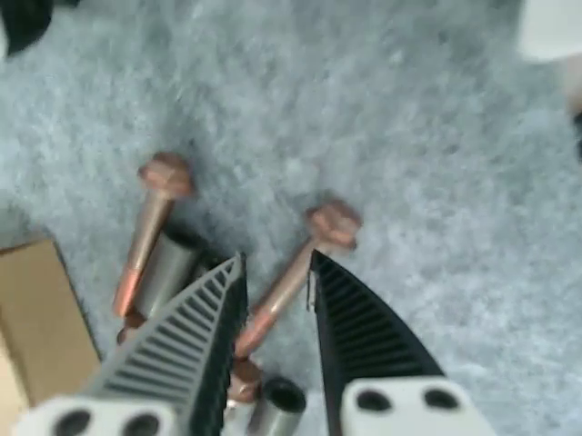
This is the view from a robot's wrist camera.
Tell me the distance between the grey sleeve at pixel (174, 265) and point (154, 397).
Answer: About 7.7cm.
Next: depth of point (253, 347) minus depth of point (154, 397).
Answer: About 8.6cm.
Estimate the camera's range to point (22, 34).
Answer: About 11.9cm.
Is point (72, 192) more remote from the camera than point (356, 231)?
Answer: Yep.
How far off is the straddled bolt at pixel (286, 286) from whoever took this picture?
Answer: About 15.3cm.
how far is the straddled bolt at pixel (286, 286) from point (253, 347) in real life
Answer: About 3.1cm.
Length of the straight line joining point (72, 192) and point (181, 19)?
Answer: About 8.5cm.
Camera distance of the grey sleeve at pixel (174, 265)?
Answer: About 15.1cm.
